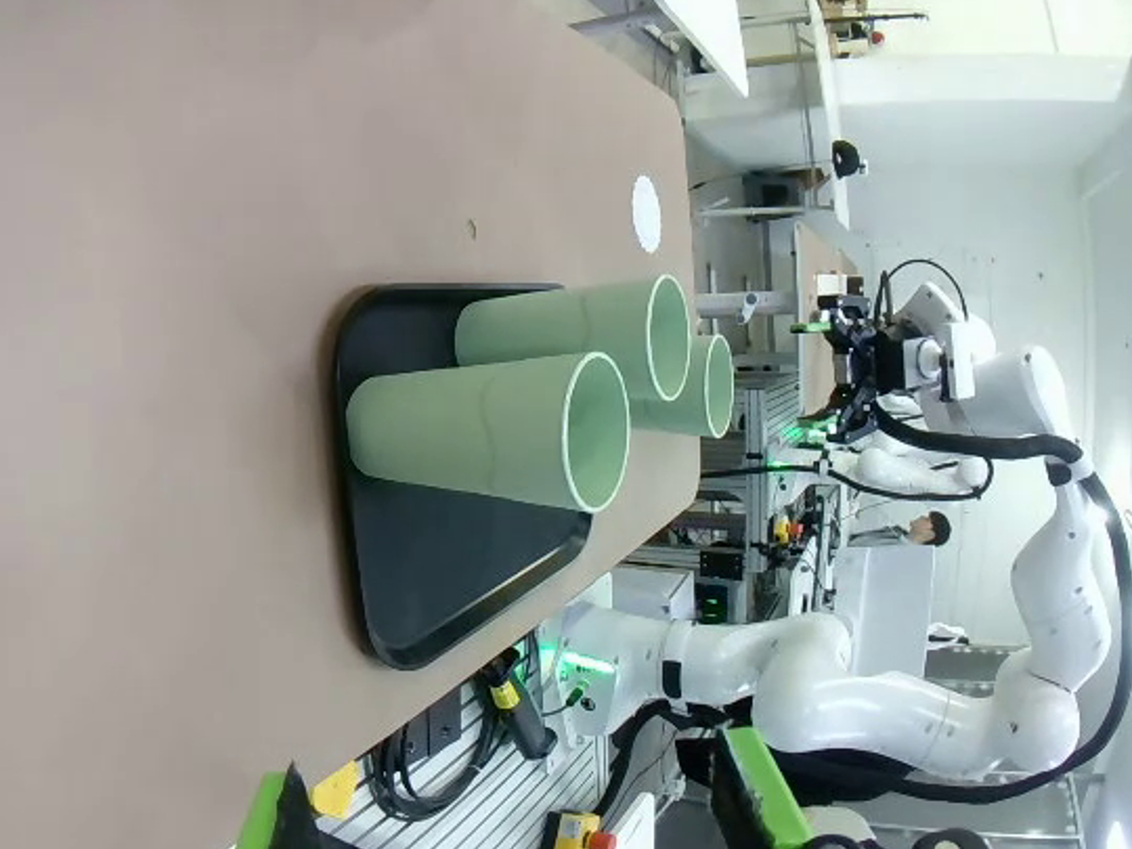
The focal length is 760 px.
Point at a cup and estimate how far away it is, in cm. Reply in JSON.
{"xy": [638, 321], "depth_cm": 47.0}
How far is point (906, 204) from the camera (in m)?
4.443
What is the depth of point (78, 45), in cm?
27.0
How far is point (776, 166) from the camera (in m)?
4.212
